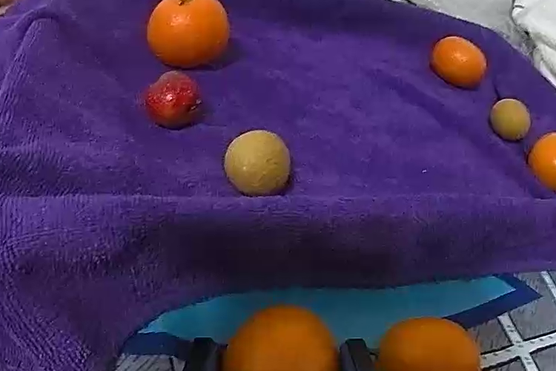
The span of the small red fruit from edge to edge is 2 cm.
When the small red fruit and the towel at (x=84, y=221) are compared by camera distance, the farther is the small red fruit.
